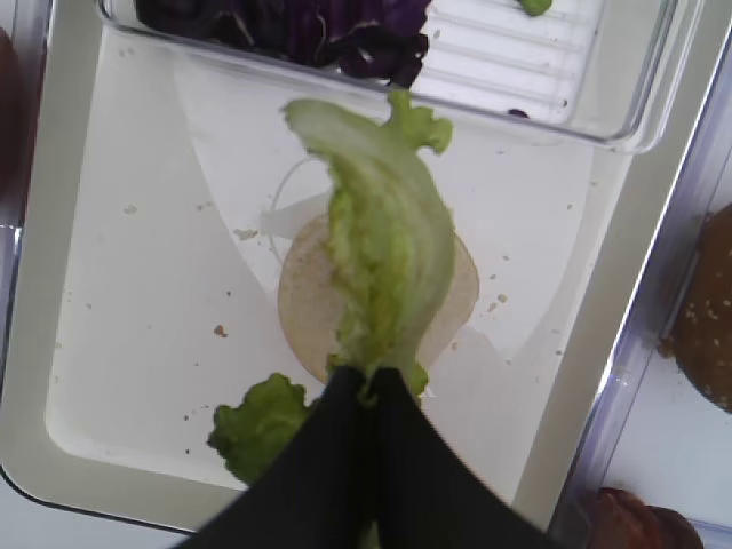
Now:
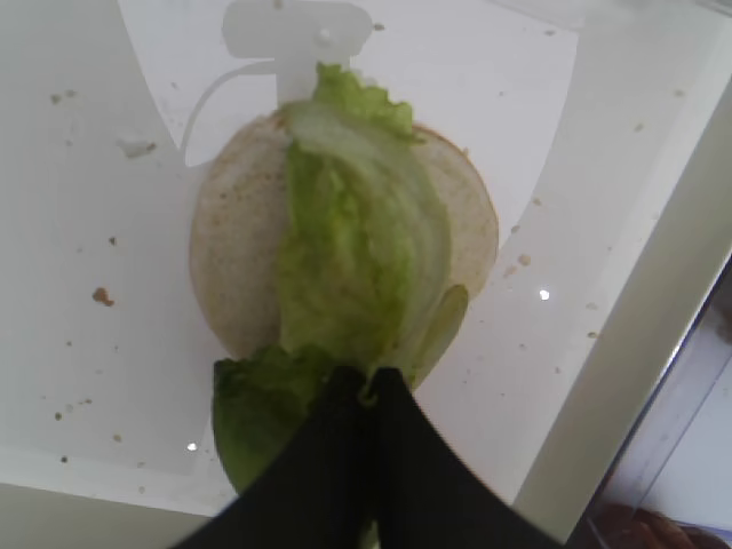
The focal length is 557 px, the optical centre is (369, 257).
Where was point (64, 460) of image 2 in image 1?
[187, 452]
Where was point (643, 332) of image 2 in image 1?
[591, 347]
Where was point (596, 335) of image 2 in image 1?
[562, 353]
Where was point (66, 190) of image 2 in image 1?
[202, 262]
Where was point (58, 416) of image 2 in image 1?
[186, 418]
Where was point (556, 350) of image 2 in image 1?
[533, 365]
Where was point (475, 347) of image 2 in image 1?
[473, 363]
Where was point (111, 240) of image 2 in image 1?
[228, 293]
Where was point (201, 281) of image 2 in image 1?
[285, 316]
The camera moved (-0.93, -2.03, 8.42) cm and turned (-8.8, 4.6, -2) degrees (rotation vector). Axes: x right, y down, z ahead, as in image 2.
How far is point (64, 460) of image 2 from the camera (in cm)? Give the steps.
Same point in image 1: (187, 452)
Lens distortion: small
With the camera's turn undone = (187, 452) rotated by (8.8, -4.6, 2) degrees = (139, 357)
Shift in y = 357 − 460 = -103 px
Pixels from centre = 357 − 257 = 100 px
Depth = (focal length × move down − pixels from centre × move ahead) / shift = (557 × (-2.03) − 100 × 8.42) / (-103) = (-1130.71 − 842) / (-103) = -1972.71 / (-103) = 19.2 cm
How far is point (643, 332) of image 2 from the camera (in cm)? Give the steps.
Same point in image 1: (591, 347)
Lens distortion: small
With the camera's turn undone = (591, 347) rotated by (8.8, -4.6, 2) degrees = (536, 266)
Shift in x = 536 − 643 = -107 px
Pixels from centre = 536 − 369 = 167 px
Depth = (focal length × move right − pixels from centre × move ahead) / shift = (557 × (-0.93) − 167 × 8.42) / (-107) = (-518.01 − 1406.14) / (-107) = -1924.15 / (-107) = 18.0 cm
